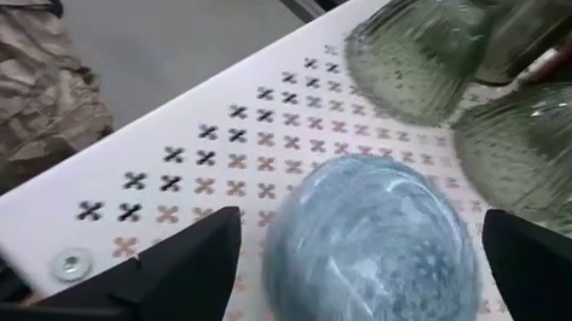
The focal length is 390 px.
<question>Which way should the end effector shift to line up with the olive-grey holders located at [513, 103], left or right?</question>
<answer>right</answer>
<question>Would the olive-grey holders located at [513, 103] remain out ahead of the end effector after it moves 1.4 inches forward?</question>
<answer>yep</answer>
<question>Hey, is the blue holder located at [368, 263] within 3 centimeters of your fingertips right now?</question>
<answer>yep</answer>
